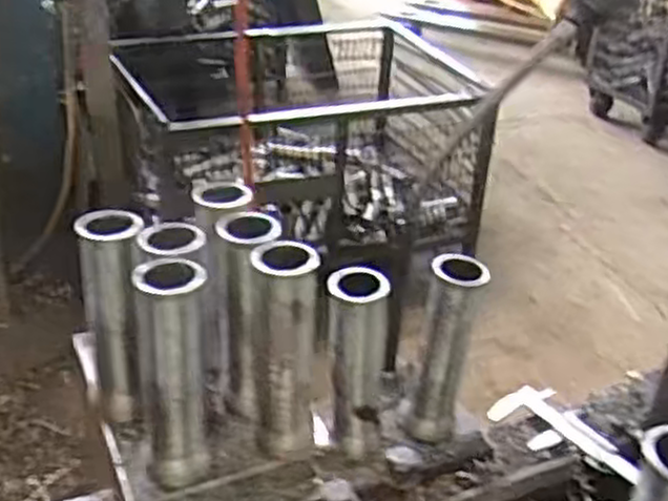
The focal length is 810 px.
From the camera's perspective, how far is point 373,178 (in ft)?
8.51

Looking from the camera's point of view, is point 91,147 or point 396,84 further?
point 396,84

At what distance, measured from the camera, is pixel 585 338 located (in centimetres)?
223.4

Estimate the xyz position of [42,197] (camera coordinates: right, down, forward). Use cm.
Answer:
(-78.6, -14.3, 222.3)

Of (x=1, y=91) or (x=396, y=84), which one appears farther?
(x=396, y=84)

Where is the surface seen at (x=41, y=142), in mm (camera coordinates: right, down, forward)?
(-777, -289, 2179)

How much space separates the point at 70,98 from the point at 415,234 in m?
1.19

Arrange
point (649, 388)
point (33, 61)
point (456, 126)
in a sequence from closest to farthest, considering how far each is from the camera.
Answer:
point (649, 388) < point (33, 61) < point (456, 126)

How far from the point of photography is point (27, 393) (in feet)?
6.63

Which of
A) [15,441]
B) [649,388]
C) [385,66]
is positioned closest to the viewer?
[649,388]

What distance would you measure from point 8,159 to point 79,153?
0.654ft

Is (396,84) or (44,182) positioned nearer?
(44,182)

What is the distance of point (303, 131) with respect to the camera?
2.82 metres

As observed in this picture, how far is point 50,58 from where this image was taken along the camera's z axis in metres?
2.10

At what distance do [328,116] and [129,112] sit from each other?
29.07 inches

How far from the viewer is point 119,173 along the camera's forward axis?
7.567ft

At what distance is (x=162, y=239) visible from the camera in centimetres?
67.3

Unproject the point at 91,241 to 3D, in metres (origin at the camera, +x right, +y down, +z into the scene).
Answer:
(-0.199, -0.008, 0.677)

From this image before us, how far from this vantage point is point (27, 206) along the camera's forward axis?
2192 mm

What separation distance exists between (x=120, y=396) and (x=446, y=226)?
6.269 feet

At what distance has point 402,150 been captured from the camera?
2806mm

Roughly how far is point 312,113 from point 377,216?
1.502 feet

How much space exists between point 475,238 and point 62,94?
1271mm
